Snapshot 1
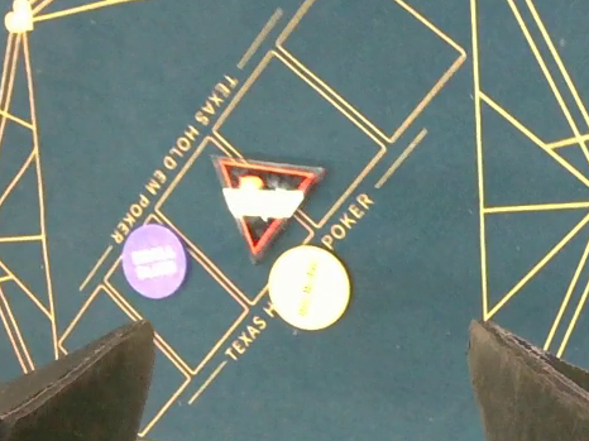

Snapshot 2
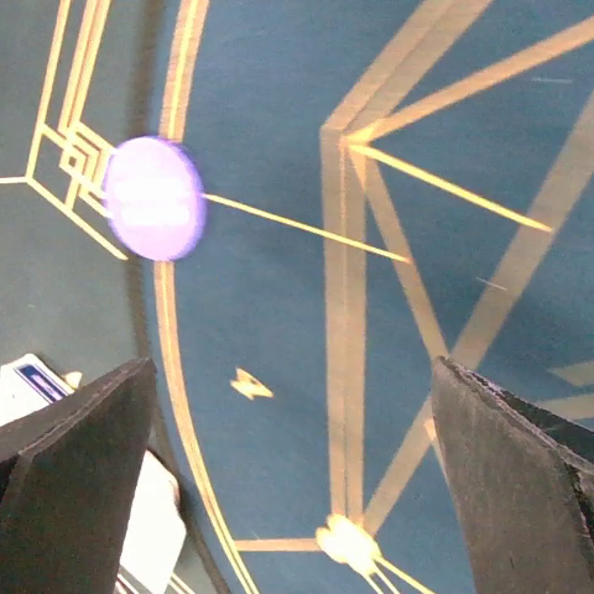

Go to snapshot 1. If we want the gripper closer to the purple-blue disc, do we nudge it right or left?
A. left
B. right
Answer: A
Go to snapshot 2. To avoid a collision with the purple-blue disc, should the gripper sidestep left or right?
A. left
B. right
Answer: B
